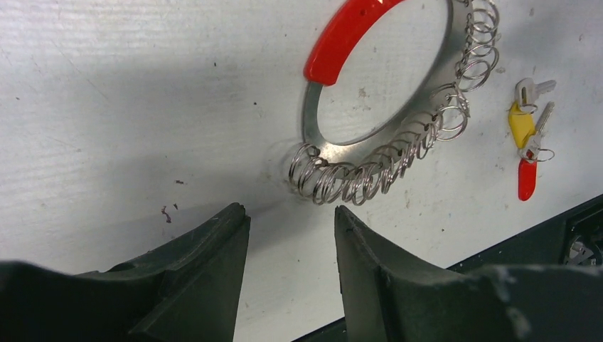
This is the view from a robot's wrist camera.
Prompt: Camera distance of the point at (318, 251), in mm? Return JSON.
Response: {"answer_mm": 187}

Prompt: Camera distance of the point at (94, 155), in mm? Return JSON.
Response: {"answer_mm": 119}

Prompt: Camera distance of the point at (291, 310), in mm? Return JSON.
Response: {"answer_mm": 191}

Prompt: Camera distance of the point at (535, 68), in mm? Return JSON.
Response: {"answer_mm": 234}

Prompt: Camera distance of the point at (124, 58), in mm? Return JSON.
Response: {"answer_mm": 115}

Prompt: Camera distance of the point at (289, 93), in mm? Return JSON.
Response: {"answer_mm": 149}

